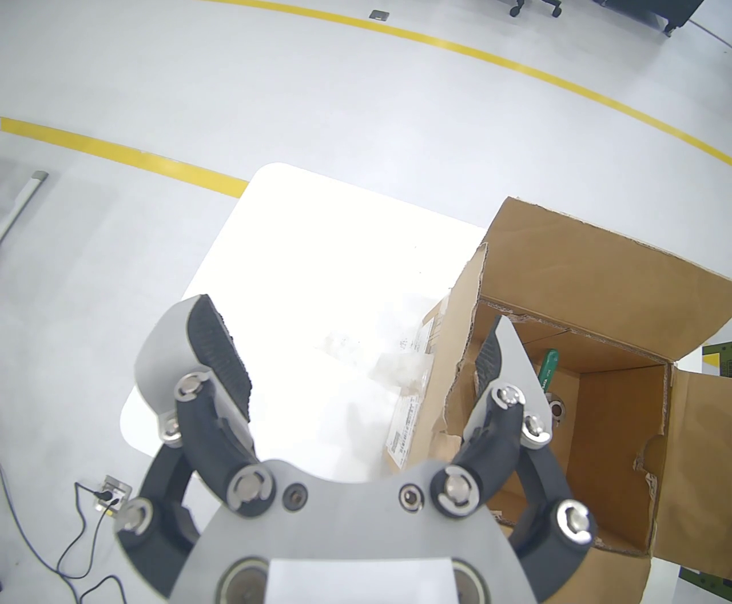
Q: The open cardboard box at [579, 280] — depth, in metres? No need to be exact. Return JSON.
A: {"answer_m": 0.29}
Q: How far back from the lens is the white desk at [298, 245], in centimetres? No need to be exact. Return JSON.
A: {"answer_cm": 53}
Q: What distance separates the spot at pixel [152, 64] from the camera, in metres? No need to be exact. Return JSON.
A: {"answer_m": 1.51}
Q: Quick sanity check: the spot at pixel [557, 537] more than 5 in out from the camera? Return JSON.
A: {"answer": false}
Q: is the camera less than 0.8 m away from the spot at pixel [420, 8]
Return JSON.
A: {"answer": false}
